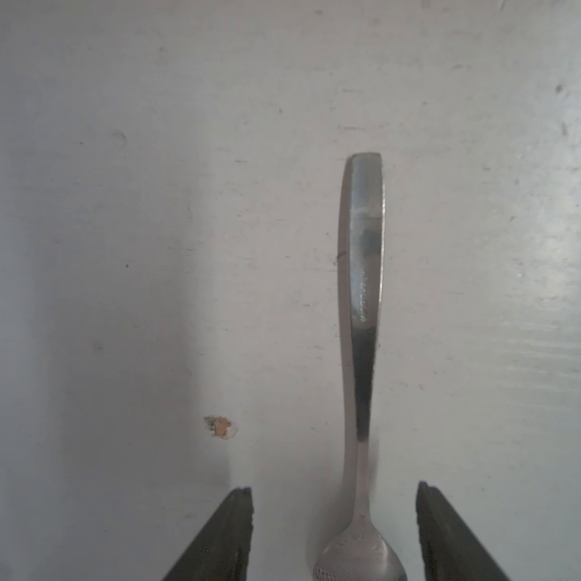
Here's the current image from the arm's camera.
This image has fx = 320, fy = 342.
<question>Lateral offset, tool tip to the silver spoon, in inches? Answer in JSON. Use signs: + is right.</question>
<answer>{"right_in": 0.6}</answer>
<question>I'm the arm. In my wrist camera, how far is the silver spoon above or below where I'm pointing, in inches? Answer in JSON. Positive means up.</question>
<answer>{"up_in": -2.0}</answer>
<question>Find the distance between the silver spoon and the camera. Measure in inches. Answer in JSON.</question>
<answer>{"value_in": 5.0}</answer>
